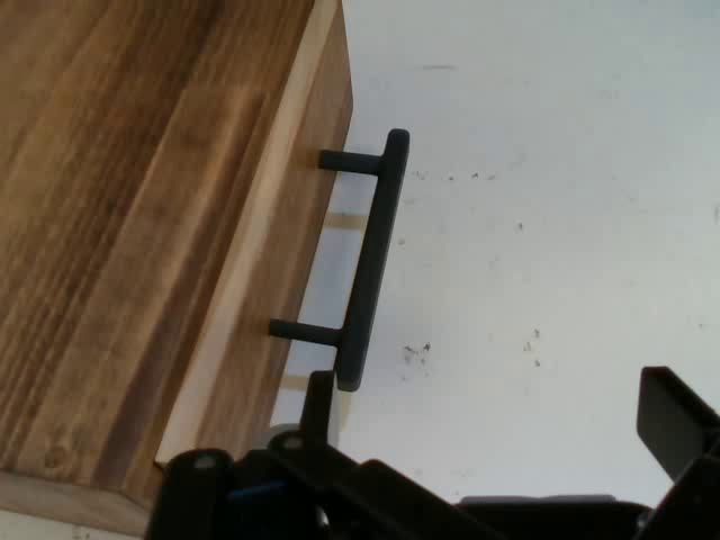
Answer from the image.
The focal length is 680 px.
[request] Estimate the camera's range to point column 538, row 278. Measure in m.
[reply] Around 0.454 metres.
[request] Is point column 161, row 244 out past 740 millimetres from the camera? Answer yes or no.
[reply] no
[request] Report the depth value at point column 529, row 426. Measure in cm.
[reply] Roughly 40.1 centimetres.
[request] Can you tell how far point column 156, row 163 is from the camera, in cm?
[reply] 35.1 centimetres, roughly.
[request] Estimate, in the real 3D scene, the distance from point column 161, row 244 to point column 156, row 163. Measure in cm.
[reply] It comes to 5.1 centimetres.
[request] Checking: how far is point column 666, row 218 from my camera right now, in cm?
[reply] The camera is 47.0 centimetres from point column 666, row 218.
